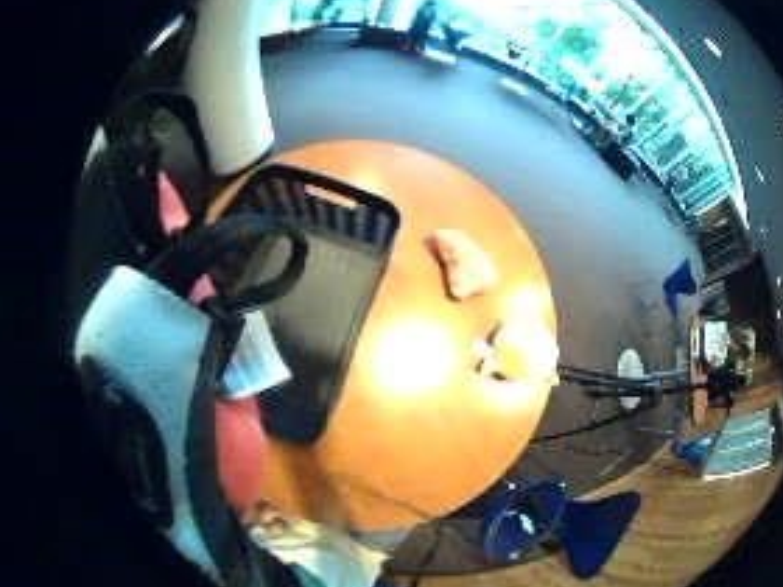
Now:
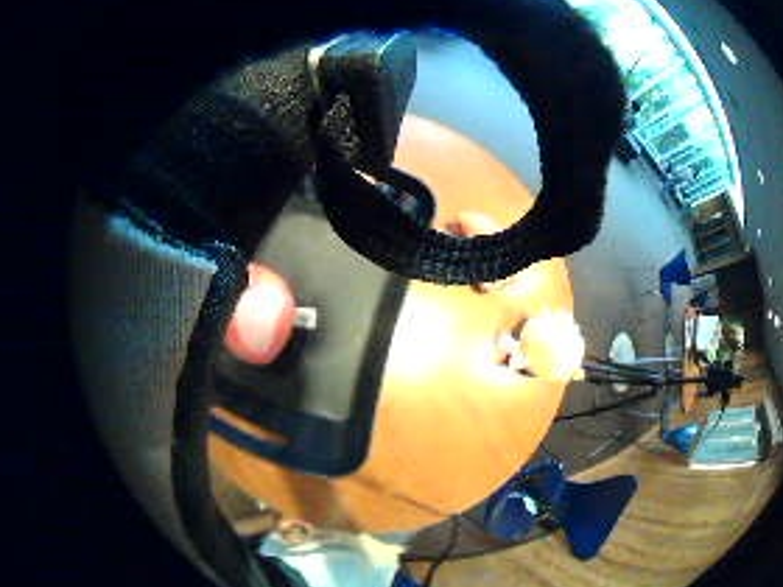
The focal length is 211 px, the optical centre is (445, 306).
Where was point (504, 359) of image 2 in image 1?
[478, 364]
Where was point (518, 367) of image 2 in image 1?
[491, 371]
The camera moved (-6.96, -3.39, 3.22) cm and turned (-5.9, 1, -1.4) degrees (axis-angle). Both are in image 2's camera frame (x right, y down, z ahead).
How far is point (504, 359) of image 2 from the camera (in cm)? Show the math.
Same point in image 1: (478, 364)
Lens distortion: small
Corrected for the turn = (478, 364) rotated by (5.9, -1, 1.4) degrees = (472, 342)
Parallax in x = 472 - 504 = -32 px
Pixels from centre = 472 - 445 = 27 px
Depth = (focal length * move right - pixels from centre * move ahead) / parallax = (211 * (-6.96) - 27 * 3.22) / (-32) = (-1468.56 - 86.94) / (-32) = -1555.5 / (-32) = 48.6 cm
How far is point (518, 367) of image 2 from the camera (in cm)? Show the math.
Same point in image 1: (491, 371)
Lens distortion: small
Corrected for the turn = (491, 371) rotated by (5.9, -1, 1.4) degrees = (485, 349)
Parallax in x = 485 - 518 = -33 px
Pixels from centre = 485 - 445 = 40 px
Depth = (focal length * move right - pixels from centre * move ahead) / parallax = (211 * (-6.96) - 40 * 3.22) / (-33) = (-1468.56 - 128.8) / (-33) = -1597.36 / (-33) = 48.4 cm
